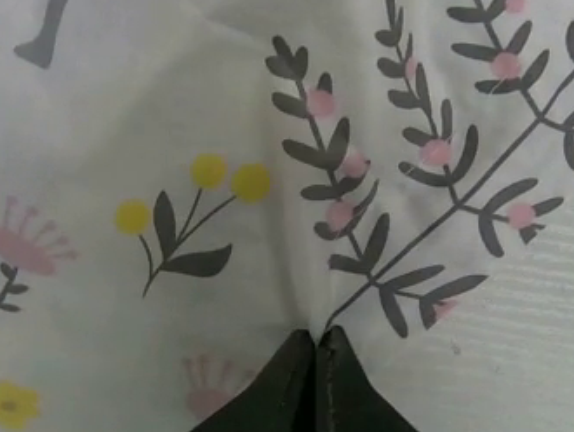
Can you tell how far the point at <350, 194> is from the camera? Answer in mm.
Approximately 139 millimetres.
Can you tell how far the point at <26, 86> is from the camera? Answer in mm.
Approximately 145 millimetres.
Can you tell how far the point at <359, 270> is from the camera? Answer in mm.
Approximately 143 millimetres.
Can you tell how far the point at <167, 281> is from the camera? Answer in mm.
Approximately 148 millimetres.
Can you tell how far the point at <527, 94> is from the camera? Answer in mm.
Approximately 132 millimetres.
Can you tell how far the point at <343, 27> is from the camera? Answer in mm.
Approximately 135 millimetres.
